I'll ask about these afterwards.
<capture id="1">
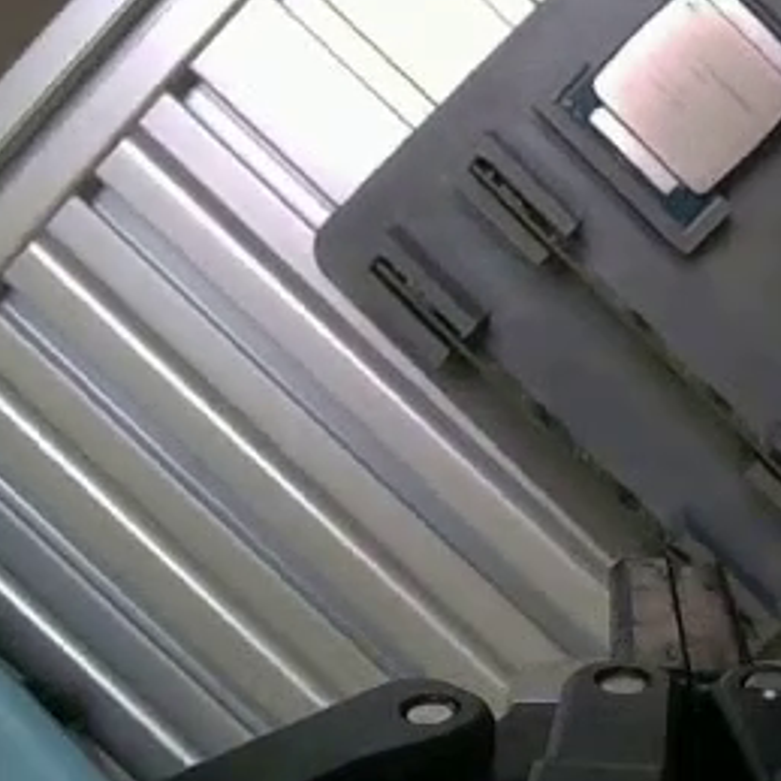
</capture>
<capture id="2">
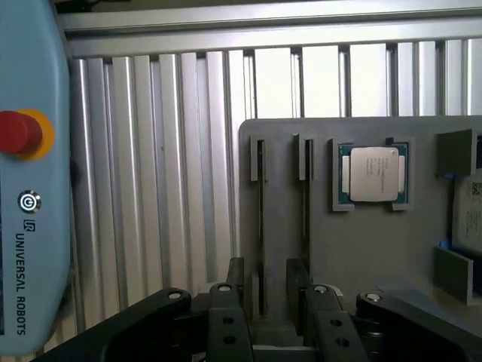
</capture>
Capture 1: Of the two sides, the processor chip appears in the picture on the right.
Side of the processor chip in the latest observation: right.
